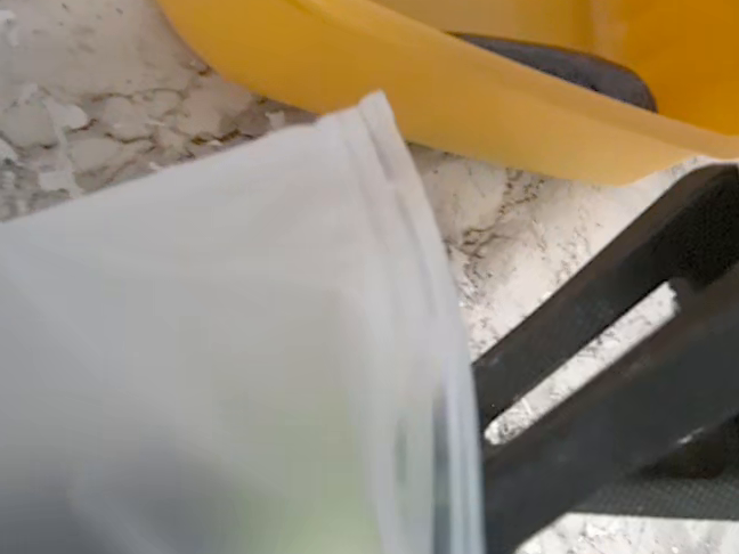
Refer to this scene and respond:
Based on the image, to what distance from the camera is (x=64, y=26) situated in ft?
0.767

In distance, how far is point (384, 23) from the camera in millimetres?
203

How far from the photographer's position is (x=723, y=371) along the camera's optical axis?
0.257ft

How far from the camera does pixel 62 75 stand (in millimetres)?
229

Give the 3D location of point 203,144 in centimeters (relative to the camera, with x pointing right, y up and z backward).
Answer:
(-4.7, 3.6, -24.4)

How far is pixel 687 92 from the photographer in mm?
328

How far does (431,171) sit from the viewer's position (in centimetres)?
28.9

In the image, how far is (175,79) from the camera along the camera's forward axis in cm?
24.6

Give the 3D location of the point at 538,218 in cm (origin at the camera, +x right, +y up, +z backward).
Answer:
(7.2, 2.2, -31.3)

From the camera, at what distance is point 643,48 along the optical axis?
353 millimetres

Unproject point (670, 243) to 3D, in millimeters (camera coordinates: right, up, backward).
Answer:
(51, 5, -123)

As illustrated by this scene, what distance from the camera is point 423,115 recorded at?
25.2cm
